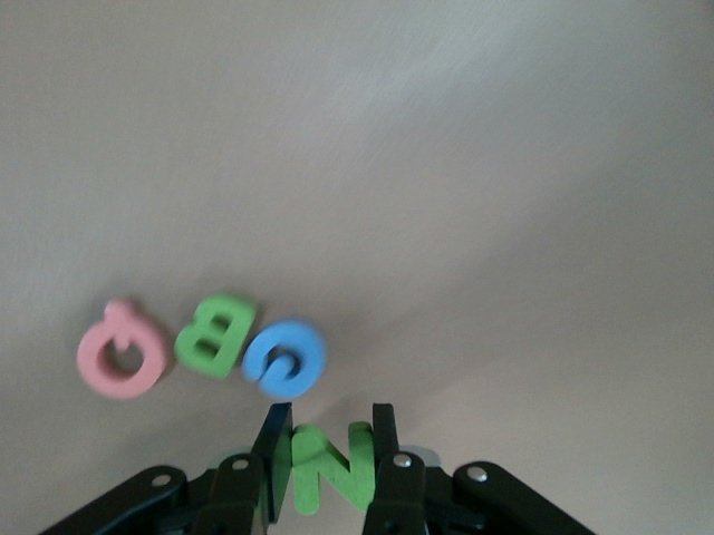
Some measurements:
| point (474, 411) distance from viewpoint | 20.1 cm |
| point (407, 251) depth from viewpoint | 18.6 cm |
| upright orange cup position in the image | not in this picture |
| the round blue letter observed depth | 18.0 cm |
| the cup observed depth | cup not found |
